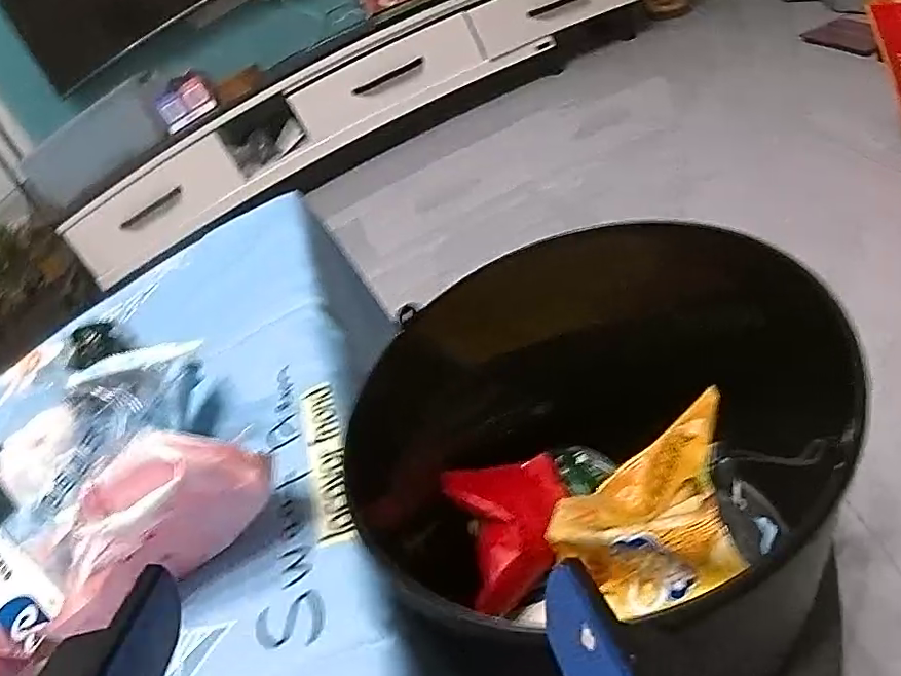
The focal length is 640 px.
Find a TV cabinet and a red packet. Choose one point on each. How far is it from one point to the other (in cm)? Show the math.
TV cabinet: at (378, 81), depth ≈ 172.9 cm
Red packet: at (501, 527), depth ≈ 32.9 cm
Difference in the image plane ≈ 104.9 cm
Depth difference = 172.9 - 32.9 = 140.0 cm
Straight-line distance = √(difference in the image plane² + depth difference²) = √(104.9² + 140.0²) = 174.9 cm
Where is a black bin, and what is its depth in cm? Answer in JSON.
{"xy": [604, 420], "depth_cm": 36.4}
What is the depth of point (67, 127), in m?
1.684
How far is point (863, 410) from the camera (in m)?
0.163
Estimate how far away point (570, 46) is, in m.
1.822
